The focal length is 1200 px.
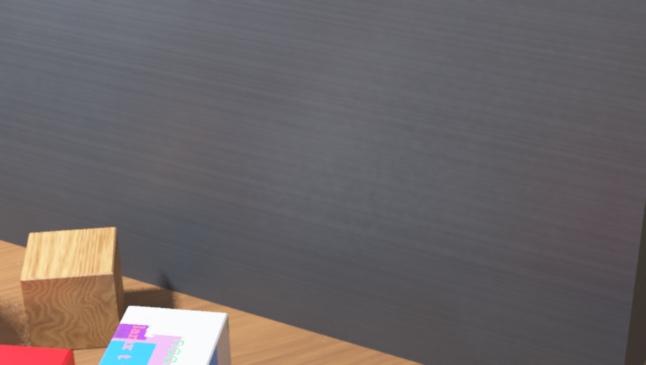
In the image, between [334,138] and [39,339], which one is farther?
[39,339]

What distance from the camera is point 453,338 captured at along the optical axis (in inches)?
20.90

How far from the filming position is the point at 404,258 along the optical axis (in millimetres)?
524

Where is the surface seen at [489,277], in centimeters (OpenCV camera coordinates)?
(7.0, 4.0, 50.7)

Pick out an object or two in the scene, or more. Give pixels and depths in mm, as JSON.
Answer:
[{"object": "cube", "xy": [72, 288], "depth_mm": 543}]

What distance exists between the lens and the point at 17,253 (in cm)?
63.6

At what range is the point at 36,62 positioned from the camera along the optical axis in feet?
1.893

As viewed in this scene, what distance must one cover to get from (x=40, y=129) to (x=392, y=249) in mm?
192

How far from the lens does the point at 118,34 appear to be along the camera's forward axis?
0.545 metres

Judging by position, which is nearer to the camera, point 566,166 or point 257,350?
point 566,166

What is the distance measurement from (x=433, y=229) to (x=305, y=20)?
0.103m

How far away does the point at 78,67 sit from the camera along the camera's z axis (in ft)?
1.856

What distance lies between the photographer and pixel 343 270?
21.40 inches

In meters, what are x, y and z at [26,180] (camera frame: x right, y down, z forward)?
(-0.152, -0.001, 0.617)

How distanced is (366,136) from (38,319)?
17.5 centimetres

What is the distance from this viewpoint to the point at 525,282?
50.0cm

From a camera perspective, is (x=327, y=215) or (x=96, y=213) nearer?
(x=327, y=215)

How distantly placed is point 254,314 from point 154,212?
0.069 metres
